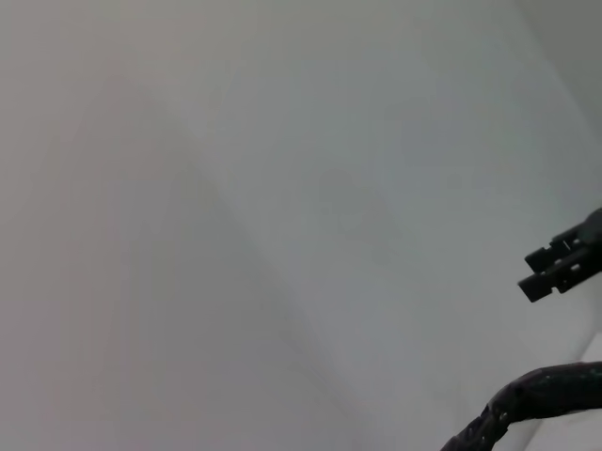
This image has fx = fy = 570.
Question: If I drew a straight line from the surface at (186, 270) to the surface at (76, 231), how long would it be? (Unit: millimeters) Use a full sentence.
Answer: The Euclidean distance from the surface at (186, 270) to the surface at (76, 231) measures 78 mm.

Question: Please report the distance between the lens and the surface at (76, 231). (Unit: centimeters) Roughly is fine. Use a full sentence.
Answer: The depth of the surface at (76, 231) is 36 cm.

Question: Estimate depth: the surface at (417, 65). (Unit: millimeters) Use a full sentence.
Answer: The z-distance from the camera to the surface at (417, 65) is 655 mm.

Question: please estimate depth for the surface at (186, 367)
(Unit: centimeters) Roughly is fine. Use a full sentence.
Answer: The range from the camera to the surface at (186, 367) is 38 cm.

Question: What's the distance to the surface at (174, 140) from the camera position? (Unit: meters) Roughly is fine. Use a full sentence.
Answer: The surface at (174, 140) appears at a camera distance of 0.43 m.

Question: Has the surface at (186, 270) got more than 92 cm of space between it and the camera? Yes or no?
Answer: No.

